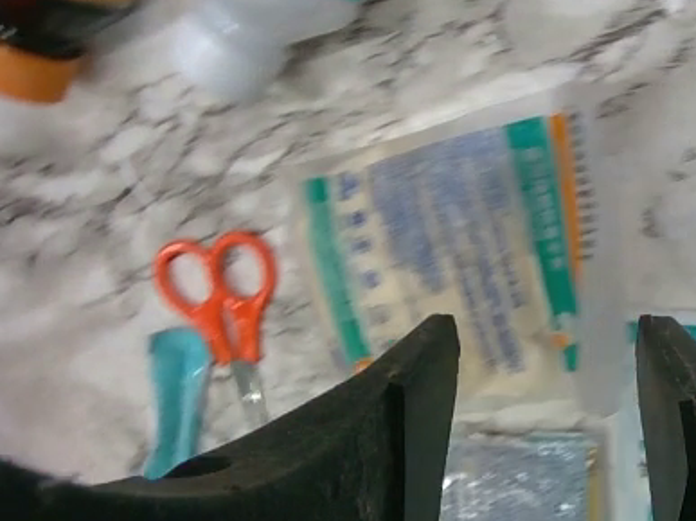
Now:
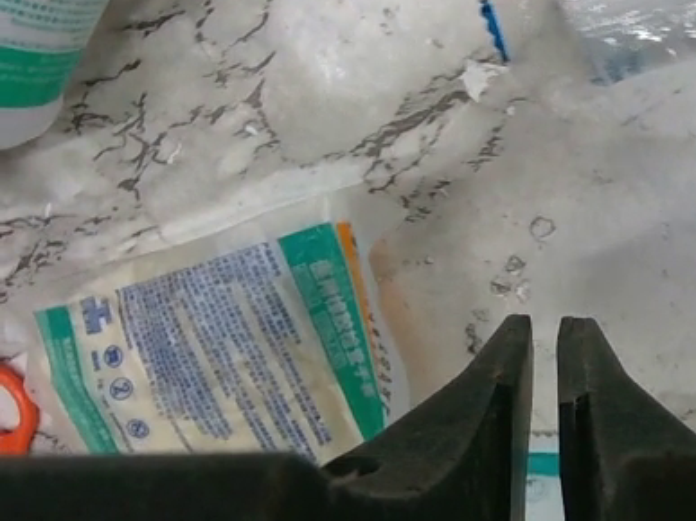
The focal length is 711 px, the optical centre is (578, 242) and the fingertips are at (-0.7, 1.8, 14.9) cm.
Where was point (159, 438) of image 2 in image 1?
[387, 288]
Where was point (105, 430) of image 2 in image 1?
[344, 279]
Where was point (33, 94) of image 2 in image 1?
out of view
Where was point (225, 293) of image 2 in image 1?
[456, 167]
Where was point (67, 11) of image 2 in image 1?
out of view
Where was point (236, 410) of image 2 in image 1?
[451, 268]
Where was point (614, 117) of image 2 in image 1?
out of view
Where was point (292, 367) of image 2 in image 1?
[500, 235]
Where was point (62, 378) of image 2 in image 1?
[314, 235]
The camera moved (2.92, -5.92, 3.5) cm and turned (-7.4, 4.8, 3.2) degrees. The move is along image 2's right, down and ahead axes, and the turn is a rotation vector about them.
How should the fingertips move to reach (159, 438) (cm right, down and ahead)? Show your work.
In image 1: (387, 288)
Lens distortion: small
Corrected for the turn = (387, 288) rotated by (7.4, -4.8, -3.2) degrees = (322, 209)
Parallax in y = 209 - 438 = -229 px
Pixels from centre = 209 - 242 = -33 px
Depth = (focal length * move down - pixels from centre * move ahead) / parallax = (711 * (-5.92) - (-33) * 3.5) / (-229) = (-4209.12 - (-115.5)) / (-229) = -4093.62 / (-229) = 17.9 cm
Right of the camera ≈ -10.7 cm
Down from the camera ≈ 5.0 cm
Offset = (right, down, depth) - fingertips = (-10.7, 5.0, 17.9) - (-0.7, 1.8, 14.9) = (-10.0, 3.2, 3.0) cm
Is that point where the fingertips would close? no
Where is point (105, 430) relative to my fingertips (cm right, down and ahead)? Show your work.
In image 1: (344, 279)
Lens distortion: small
Corrected for the turn = (344, 279) rotated by (7.4, -4.8, -3.2) degrees = (276, 202)
Parallax in y = 202 - 430 = -228 px
Pixels from centre = 202 - 242 = -40 px
Depth = (focal length * move down - pixels from centre * move ahead) / parallax = (711 * (-5.92) - (-40) * 3.5) / (-228) = (-4209.12 - (-140)) / (-228) = -4069.12 / (-228) = 17.8 cm
Right of the camera ≈ -12.0 cm
Down from the camera ≈ 4.8 cm
Offset = (right, down, depth) - fingertips = (-12.0, 4.8, 17.8) - (-0.7, 1.8, 14.9) = (-11.3, 3.0, 2.9) cm
Is that point where the fingertips would close? no
